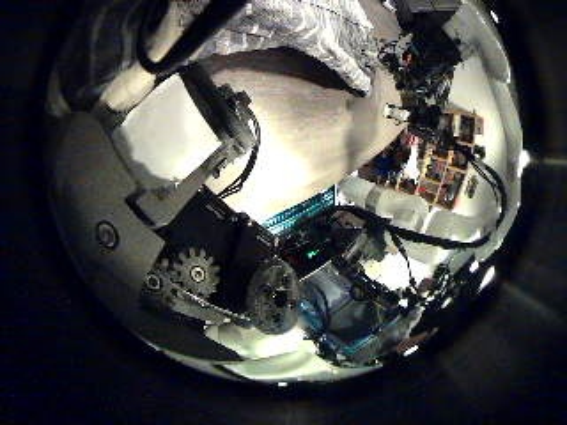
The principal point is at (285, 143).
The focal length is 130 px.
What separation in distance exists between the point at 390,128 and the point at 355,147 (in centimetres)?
27.7

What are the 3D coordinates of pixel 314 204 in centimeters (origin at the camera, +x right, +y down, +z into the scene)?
(10.3, 21.8, 44.6)

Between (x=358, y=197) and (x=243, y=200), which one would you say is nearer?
(x=243, y=200)

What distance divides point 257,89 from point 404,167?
68.00 inches

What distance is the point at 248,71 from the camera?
19.1 cm

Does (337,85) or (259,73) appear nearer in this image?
(259,73)

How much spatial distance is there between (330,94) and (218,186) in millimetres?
283

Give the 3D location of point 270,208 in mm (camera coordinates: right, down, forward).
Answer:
(-31, 131, 254)

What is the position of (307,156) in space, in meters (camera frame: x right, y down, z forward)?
(0.045, 0.028, 0.274)

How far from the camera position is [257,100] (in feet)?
0.678

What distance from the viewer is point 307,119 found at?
0.844ft

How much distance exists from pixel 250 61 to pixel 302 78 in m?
0.099

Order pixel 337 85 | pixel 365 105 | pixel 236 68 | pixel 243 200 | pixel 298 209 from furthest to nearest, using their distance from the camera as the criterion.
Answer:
pixel 298 209 > pixel 365 105 > pixel 337 85 > pixel 243 200 > pixel 236 68

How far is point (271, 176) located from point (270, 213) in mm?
85

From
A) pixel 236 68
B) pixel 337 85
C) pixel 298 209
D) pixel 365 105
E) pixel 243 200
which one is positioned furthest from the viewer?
pixel 298 209

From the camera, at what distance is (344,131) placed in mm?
316

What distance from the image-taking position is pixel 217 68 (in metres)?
0.167

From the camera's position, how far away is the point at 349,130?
1.070ft

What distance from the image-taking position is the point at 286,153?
0.814ft

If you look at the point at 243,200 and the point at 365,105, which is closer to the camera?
the point at 243,200

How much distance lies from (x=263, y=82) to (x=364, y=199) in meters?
0.450

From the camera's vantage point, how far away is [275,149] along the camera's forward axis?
0.777 feet

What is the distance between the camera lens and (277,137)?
234mm
